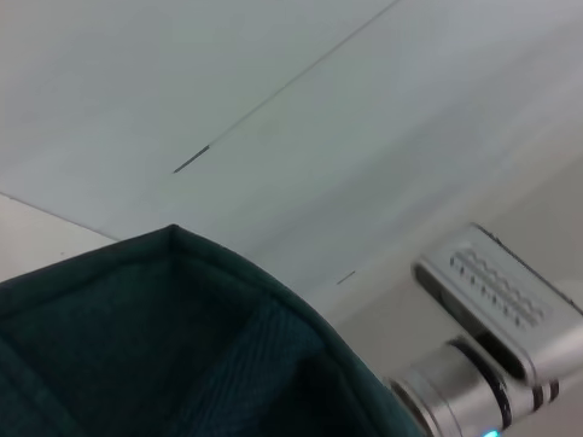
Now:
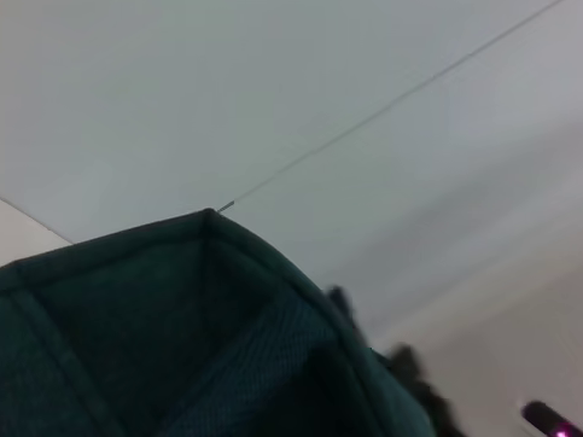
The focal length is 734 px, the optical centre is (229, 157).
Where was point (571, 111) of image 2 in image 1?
[553, 12]
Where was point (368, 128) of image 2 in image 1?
[341, 55]
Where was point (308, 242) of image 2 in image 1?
[291, 176]
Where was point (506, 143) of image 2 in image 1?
[488, 52]
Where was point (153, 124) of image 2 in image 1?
[108, 78]
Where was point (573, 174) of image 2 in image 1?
[559, 75]
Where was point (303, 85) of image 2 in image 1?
[266, 18]
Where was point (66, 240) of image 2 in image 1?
[35, 211]
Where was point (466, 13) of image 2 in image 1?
out of view
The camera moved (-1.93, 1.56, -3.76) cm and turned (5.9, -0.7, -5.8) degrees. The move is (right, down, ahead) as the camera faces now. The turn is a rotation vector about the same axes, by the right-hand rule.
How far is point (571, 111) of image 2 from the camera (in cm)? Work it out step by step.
Match in image 1: (553, 12)
Lens distortion: small
With the camera's turn undone = (553, 12) rotated by (-5.9, 0.7, 5.8) degrees = (569, 122)
Shift in y = 122 - 111 = 11 px
Pixels from centre = 122 - 157 = -35 px
Depth = (focal length · move down - pixels from centre · move ahead) / shift = (734 · 1.56 - (-35) · (-3.76)) / 11 = (1145.04 - 131.6) / 11 = 1013.44 / 11 = 92.1 cm
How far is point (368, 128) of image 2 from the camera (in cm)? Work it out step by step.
Match in image 1: (341, 55)
Lens distortion: small
With the camera's turn undone = (341, 55) rotated by (-5.9, 0.7, 5.8) degrees = (355, 143)
Shift in y = 143 - 128 = 15 px
Pixels from centre = 143 - 157 = -14 px
Depth = (focal length · move down - pixels from centre · move ahead) / shift = (734 · 1.56 - (-14) · (-3.76)) / 15 = (1145.04 - 52.64) / 15 = 1092.4 / 15 = 72.8 cm
